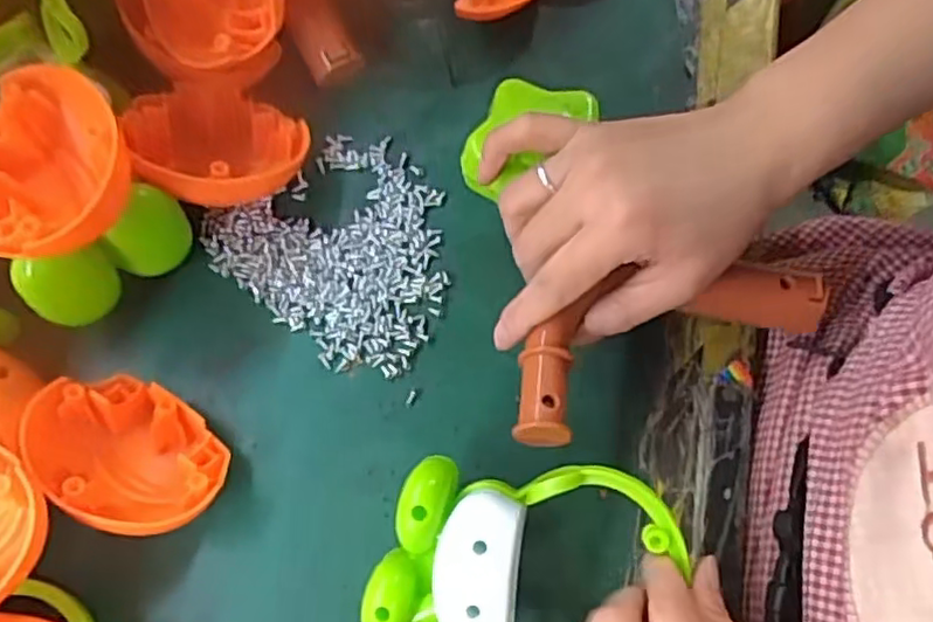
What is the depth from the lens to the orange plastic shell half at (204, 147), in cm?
38.1
